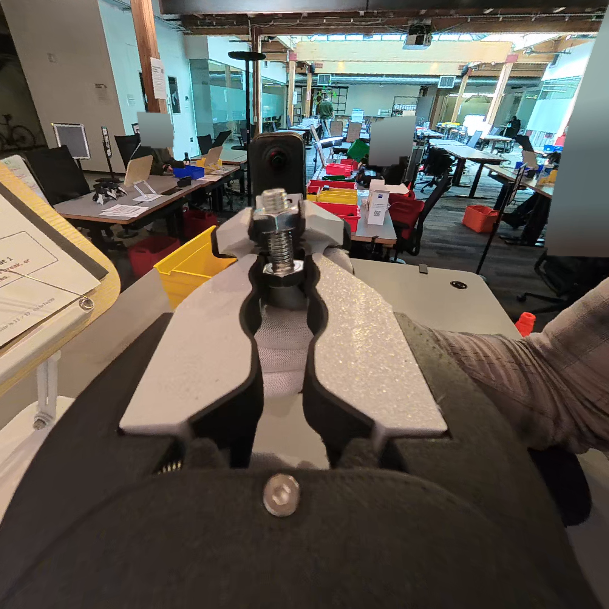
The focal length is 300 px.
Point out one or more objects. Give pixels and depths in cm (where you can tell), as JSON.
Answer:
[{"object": "silver bolt", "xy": [281, 244], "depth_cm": 11.6}, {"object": "grey table", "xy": [411, 290], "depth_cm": 67.3}, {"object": "silver hex nut", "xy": [276, 221], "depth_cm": 10.8}, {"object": "yellow bin", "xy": [192, 266]}]

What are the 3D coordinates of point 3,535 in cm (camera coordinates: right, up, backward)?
(-4.8, -3.6, -4.7)

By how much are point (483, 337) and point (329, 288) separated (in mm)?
296

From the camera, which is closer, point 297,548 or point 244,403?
point 297,548

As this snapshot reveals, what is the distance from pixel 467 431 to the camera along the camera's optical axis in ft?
0.218

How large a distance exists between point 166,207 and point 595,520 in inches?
114.02

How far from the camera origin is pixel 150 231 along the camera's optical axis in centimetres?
362.3

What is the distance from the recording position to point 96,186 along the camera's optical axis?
2321mm

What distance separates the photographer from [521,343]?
346 millimetres

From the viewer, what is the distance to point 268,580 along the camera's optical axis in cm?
4.3

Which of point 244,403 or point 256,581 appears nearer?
point 256,581

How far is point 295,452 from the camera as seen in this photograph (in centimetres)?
36.1

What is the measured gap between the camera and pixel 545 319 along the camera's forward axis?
254.9cm

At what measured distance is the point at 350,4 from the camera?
3.128 m

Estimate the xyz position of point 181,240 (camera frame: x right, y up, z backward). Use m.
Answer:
(-1.470, 0.771, -3.450)

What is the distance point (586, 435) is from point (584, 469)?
85 millimetres

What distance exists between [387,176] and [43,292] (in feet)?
10.811
